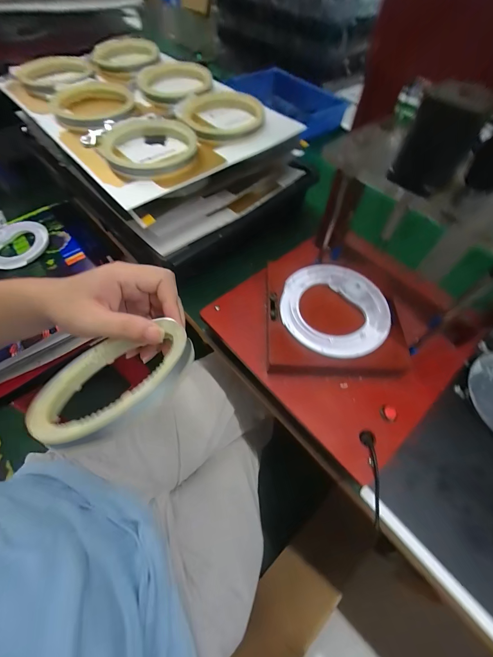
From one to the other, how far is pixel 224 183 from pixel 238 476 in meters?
0.442

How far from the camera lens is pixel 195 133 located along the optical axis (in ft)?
1.305

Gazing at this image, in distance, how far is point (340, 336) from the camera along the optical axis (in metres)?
0.330

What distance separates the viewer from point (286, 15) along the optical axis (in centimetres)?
73.5

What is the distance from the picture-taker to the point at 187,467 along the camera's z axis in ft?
1.513

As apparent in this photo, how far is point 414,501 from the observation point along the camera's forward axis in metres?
0.311

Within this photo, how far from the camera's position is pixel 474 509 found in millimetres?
311

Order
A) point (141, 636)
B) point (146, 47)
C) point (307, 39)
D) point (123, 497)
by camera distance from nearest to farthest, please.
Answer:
point (141, 636) → point (123, 497) → point (146, 47) → point (307, 39)

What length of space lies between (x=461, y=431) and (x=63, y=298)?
18.33 inches

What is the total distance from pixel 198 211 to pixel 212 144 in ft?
0.305

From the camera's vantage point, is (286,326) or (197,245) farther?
(197,245)

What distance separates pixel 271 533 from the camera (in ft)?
2.269

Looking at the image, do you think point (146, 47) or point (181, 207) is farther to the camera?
point (146, 47)

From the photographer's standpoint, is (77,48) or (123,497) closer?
(123,497)

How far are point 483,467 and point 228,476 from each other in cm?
33.5

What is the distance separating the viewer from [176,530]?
15.31 inches

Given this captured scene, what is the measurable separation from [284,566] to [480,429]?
21.88 inches

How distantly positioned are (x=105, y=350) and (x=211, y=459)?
0.312 meters

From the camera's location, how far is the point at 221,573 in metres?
0.370

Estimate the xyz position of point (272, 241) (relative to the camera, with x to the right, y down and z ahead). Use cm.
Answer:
(4.4, -14.9, 48.1)

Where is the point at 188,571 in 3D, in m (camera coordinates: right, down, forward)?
(-0.076, 0.315, 0.364)

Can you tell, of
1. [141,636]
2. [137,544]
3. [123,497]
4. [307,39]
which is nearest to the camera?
[141,636]

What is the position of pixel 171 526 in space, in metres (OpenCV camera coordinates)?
(-0.104, 0.274, 0.390)
